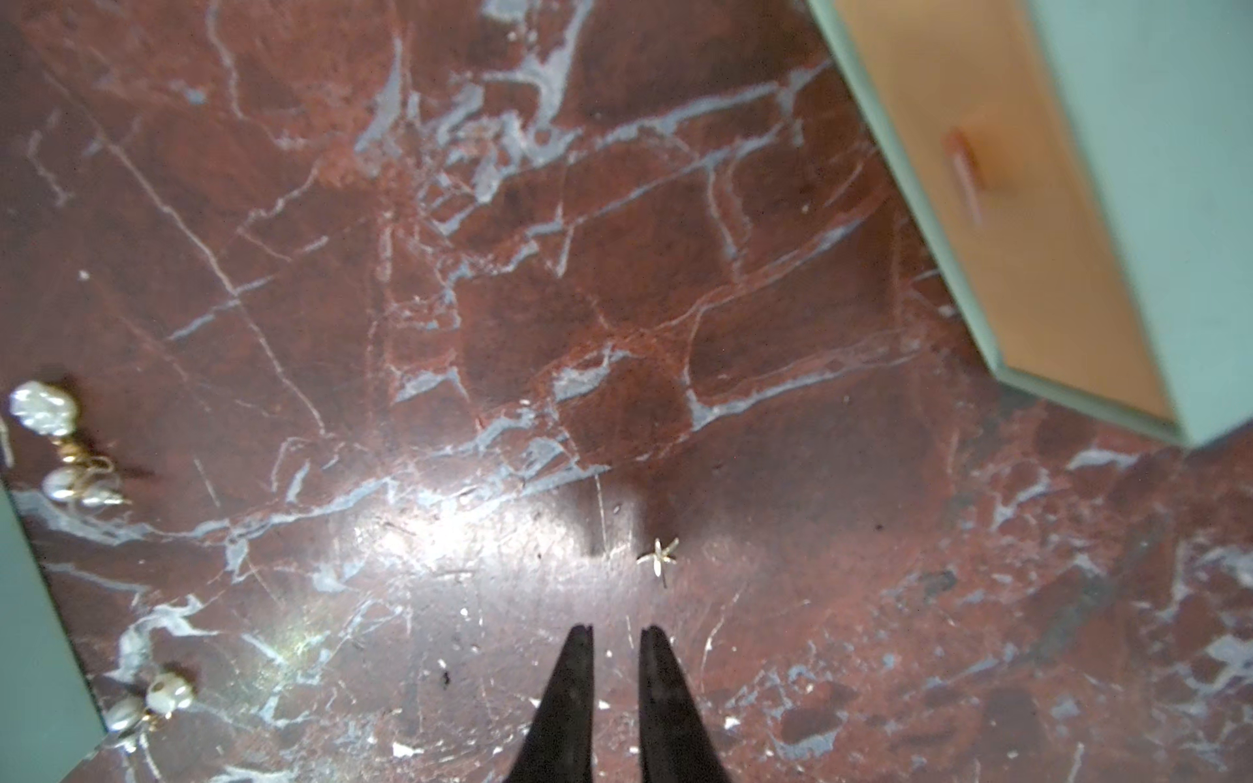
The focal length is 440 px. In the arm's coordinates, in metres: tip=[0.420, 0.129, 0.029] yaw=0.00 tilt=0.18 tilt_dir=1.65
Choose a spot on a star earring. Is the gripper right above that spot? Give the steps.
Star earring: pixel (658, 556)
Where the gripper would land: (616, 581)
Offset right in the image: about 0.010 m
Offset up in the image: about 0.007 m
Image right, in the arm's axes = (cos(yaw), sin(yaw)) = (cos(0.00), sin(0.00)) = (1.000, 0.000)
Image up, in the arm's axes = (-sin(yaw), cos(yaw)) = (0.000, 1.000)
Move = offset right * image right + offset up * image up = 0.010 * (1.000, 0.000) + 0.007 * (0.000, 1.000) = (0.010, 0.007) m
New position = tip + move = (0.420, 0.129) + (0.010, 0.007) = (0.430, 0.136) m
Distance to move = sqrt(0.010^2 + 0.007^2) = 0.012 m
Lined up (within 0.02 m)? 0.012 < 0.02, so yes
